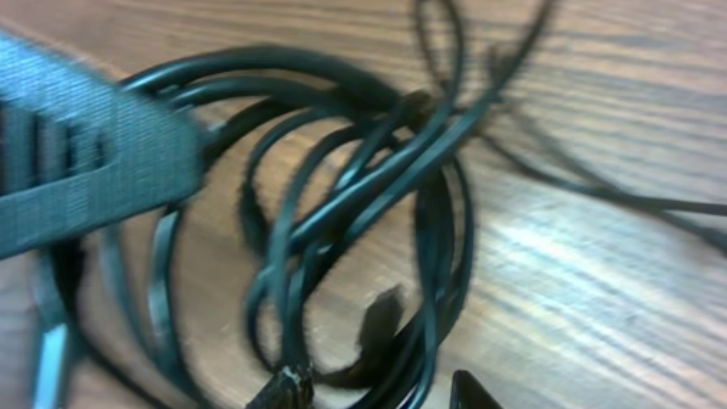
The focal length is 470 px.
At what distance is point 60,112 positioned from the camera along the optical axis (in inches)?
3.23

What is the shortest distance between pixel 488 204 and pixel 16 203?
202mm

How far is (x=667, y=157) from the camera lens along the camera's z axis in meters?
0.222

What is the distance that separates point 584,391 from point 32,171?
0.224 meters

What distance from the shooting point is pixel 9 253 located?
3.16 inches

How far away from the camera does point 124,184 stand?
3.40 inches

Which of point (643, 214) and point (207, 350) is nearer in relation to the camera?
point (643, 214)

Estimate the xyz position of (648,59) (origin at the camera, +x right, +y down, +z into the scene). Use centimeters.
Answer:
(14.8, -7.5, 23.5)

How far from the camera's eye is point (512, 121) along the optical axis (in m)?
0.247

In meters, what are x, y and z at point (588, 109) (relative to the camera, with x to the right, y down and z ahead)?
(0.117, -0.049, 0.237)

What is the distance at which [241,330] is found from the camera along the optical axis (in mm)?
262

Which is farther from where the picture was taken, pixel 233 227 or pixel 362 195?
pixel 233 227

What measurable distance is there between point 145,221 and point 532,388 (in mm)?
244

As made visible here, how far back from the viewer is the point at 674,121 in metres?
0.224

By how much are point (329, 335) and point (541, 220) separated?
0.126 metres

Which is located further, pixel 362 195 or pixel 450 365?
pixel 450 365

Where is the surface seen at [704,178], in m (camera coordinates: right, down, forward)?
(0.164, -0.012, 0.215)

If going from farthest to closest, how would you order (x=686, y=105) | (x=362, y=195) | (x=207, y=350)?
(x=207, y=350), (x=686, y=105), (x=362, y=195)

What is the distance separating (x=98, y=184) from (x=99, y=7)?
332 millimetres

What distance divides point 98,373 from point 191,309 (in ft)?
0.237

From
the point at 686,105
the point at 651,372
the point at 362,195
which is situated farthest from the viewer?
the point at 686,105

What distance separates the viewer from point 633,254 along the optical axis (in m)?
0.216

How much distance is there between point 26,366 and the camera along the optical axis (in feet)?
0.975
